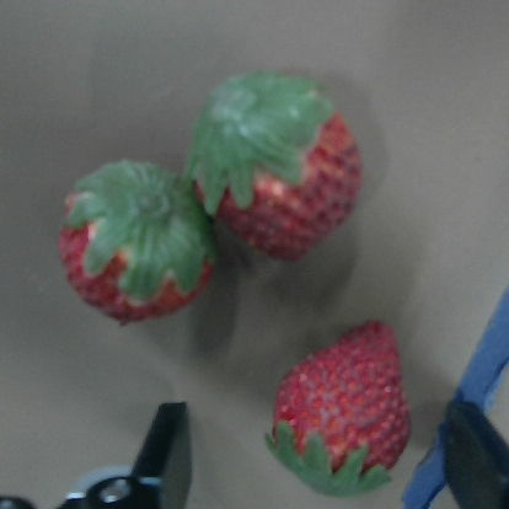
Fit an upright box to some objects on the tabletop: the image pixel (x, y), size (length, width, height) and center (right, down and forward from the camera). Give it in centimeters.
red strawberry: [272, 159], [3.1, 2.7, 2.9], [0.4, -1.9, 11.3] cm
red strawberry: [135, 240], [2.9, 2.6, 2.8], [-2.2, -0.5, 12.0] cm
red strawberry: [341, 418], [3.1, 2.6, 3.1], [1.9, 3.3, 12.9] cm

